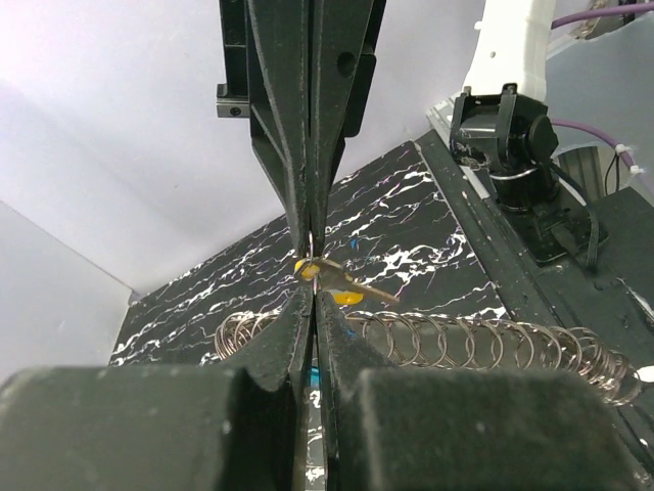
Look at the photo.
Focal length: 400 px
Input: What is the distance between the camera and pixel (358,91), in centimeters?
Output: 20.3 centimeters
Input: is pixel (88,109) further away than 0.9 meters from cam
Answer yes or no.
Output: no
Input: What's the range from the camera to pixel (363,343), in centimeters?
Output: 9.2 centimeters
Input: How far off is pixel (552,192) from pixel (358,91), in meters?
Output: 0.336 meters
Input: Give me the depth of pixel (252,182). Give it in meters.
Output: 0.744 meters
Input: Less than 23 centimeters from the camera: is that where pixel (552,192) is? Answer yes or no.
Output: no
